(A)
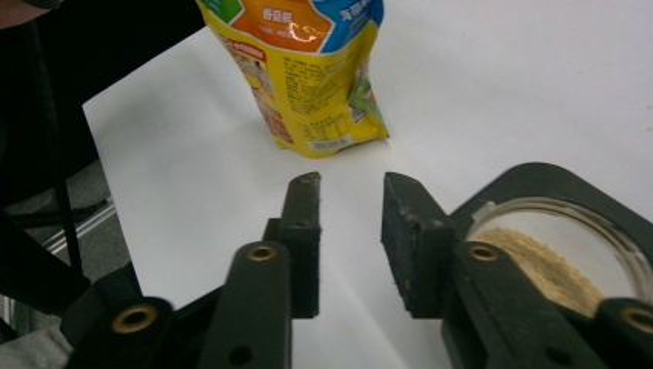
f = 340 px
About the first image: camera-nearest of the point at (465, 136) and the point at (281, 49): point at (281, 49)
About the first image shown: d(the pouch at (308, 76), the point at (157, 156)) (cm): 20.1
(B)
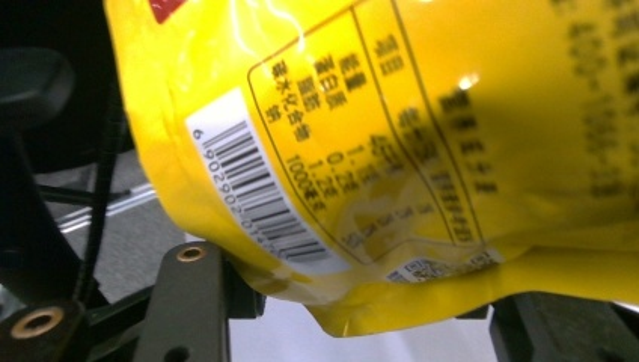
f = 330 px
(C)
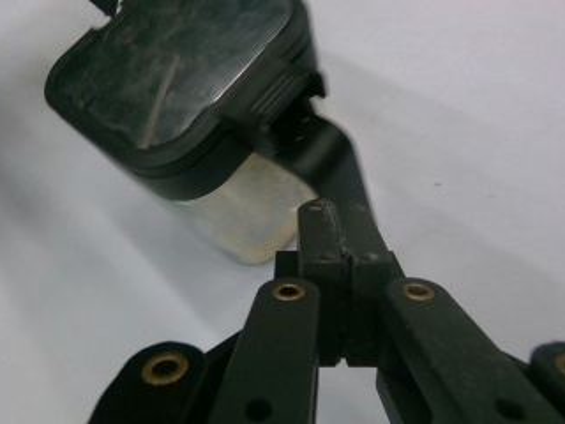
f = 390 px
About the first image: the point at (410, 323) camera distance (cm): 19.0
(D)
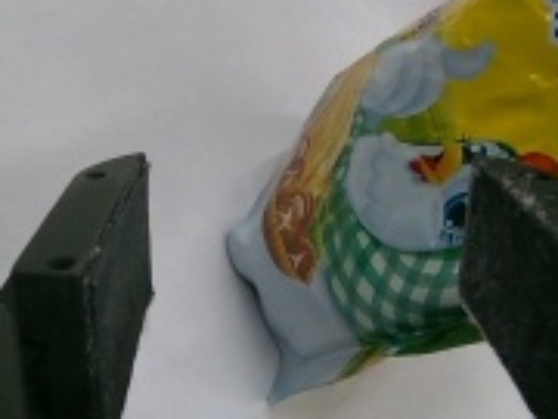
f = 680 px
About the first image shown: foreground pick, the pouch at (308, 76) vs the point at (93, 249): pouch at (308, 76)
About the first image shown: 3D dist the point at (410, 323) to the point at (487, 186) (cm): 9.8
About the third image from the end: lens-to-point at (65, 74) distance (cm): 18.7
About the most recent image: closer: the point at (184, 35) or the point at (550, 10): point at (550, 10)
